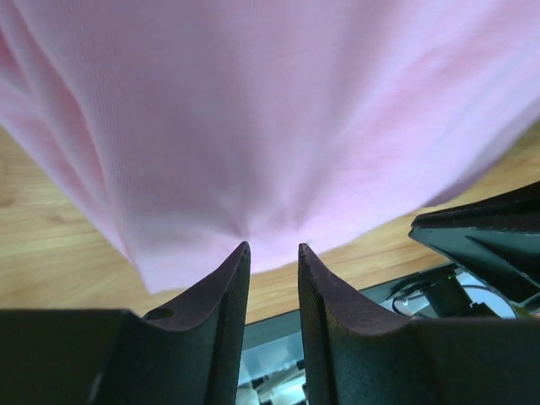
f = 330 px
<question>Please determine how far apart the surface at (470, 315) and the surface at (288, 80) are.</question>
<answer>about 57.6 cm</answer>
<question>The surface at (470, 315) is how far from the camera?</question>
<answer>about 53.1 cm</answer>
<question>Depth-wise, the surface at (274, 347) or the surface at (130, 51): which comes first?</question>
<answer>the surface at (130, 51)</answer>
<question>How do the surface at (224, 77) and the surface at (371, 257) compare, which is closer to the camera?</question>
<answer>the surface at (224, 77)</answer>
